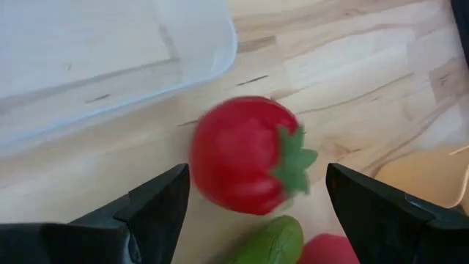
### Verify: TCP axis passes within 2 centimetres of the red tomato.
yep

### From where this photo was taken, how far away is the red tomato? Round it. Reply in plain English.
The depth of the red tomato is 11 centimetres.

